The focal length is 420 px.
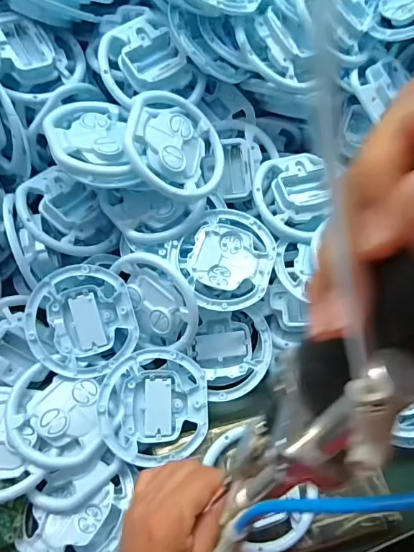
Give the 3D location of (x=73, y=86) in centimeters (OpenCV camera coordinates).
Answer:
(-13.2, -18.9, 44.3)

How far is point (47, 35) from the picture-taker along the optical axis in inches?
17.17

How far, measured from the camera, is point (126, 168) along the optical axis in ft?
1.247

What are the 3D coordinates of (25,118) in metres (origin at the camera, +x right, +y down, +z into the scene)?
(-0.182, -0.158, 0.448)

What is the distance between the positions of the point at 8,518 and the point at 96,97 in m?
0.415

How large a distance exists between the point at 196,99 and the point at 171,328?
0.798ft

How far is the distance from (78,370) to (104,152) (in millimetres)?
203

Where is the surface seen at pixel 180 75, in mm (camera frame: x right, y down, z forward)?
(-25, -199, 434)

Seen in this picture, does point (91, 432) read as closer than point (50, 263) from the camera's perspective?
Yes

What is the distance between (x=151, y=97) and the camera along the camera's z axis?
398 mm

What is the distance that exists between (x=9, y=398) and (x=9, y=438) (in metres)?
0.036

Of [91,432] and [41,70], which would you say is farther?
[41,70]

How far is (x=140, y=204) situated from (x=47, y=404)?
20.9cm

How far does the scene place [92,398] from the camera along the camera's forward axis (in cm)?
39.3

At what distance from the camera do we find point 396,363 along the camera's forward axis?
0.359 ft

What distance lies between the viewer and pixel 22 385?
39.7 cm

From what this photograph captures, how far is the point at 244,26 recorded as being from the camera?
16.36 inches

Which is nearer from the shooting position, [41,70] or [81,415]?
[81,415]

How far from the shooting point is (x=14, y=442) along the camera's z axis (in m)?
0.372

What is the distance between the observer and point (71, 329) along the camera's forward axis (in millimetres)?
415

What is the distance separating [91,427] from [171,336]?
0.361 ft
